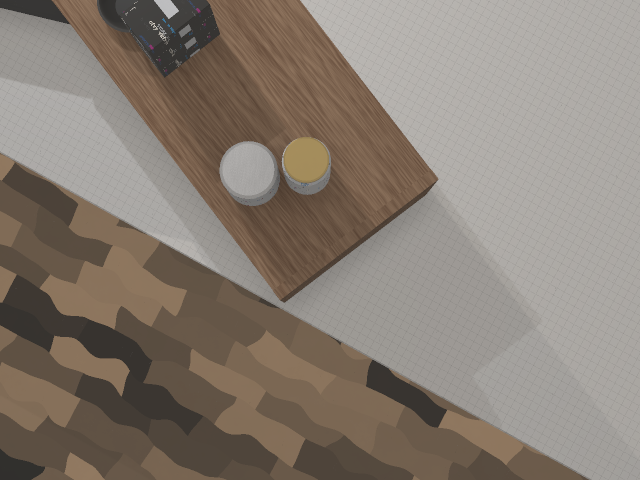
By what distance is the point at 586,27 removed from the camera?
207.2cm

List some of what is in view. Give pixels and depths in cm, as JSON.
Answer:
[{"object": "jar", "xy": [306, 165], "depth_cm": 168.6}]

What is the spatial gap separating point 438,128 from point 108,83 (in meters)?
0.508

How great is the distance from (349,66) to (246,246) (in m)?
0.282

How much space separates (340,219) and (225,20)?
0.313 meters

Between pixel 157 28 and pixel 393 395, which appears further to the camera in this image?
pixel 393 395

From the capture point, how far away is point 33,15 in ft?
6.793

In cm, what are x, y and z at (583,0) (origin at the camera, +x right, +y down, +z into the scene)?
(40.4, -36.7, 207.4)

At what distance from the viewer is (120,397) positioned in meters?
2.914

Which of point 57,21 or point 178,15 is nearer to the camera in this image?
point 178,15

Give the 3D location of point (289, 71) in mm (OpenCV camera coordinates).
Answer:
(-41, -229, 1837)

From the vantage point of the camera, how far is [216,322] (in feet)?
9.594

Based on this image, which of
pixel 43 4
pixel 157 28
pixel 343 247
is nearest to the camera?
pixel 157 28

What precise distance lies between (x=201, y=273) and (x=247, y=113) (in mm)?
1135

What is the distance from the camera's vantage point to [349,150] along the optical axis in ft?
6.005

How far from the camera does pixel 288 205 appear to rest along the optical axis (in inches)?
71.88

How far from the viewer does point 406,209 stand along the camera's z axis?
2041 mm

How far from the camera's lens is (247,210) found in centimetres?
182.5
